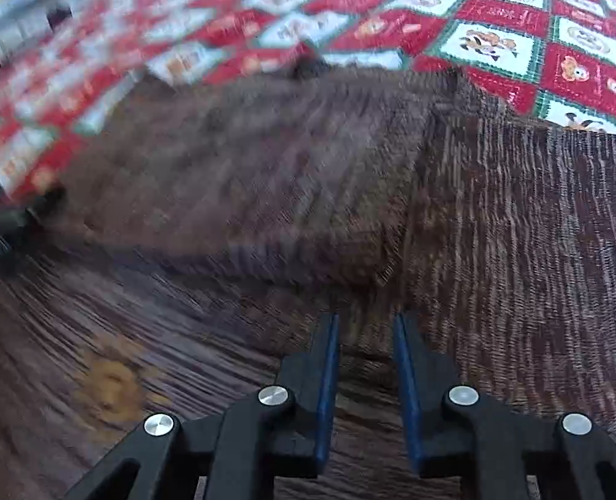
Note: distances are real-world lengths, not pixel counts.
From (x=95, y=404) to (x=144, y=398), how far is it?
0.090 ft

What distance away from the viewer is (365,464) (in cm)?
10.9

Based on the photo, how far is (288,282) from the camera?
0.148 m

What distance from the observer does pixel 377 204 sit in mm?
160

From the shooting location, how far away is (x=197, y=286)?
15.6cm

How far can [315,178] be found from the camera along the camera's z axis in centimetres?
17.1

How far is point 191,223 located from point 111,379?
0.082 metres

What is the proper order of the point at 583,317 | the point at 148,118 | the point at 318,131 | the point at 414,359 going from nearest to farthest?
1. the point at 414,359
2. the point at 583,317
3. the point at 318,131
4. the point at 148,118

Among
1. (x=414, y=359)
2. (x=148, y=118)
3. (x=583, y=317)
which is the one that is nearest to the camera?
(x=414, y=359)

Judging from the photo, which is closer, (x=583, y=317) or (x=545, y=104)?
(x=583, y=317)

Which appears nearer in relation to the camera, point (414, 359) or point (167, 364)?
point (414, 359)

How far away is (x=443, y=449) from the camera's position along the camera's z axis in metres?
0.061

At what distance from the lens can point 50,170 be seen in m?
0.252

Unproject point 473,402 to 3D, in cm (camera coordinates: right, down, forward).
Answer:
(3.3, 3.2, 6.8)

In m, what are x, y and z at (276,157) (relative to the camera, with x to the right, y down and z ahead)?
(-0.016, -0.046, 0.185)

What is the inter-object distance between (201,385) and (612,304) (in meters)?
0.165

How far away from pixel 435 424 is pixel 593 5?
595 millimetres

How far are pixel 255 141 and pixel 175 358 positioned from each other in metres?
0.121

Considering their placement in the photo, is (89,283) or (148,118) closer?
(89,283)

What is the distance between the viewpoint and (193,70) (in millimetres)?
314

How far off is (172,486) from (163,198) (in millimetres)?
167

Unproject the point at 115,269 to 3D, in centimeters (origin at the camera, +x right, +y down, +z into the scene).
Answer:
(-9.8, 1.1, 17.3)

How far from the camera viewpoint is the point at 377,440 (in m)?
0.112
